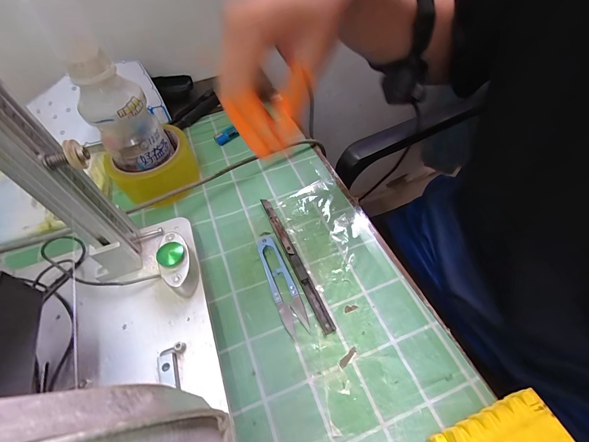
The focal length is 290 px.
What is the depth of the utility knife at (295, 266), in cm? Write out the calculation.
Edge pixels: (266, 199), (331, 333)
Physical span across the line of sight ≈ 15.3 cm
Span in pixels = √((331 − 266)² + (333 − 199)²) = 149 px
Depth = focal length × physical span ÷ span in pixels = 290 × 15.3 ÷ 149 = 29.8 cm
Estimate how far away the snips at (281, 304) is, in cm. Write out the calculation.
Edge pixels: (269, 234), (309, 334)
Physical span across the line of sight ≈ 10.5 cm
Span in pixels = √((309 − 269)² + (334 − 234)²) = 108 px
Depth = focal length × physical span ÷ span in pixels = 290 × 10.5 ÷ 108 = 28.2 cm
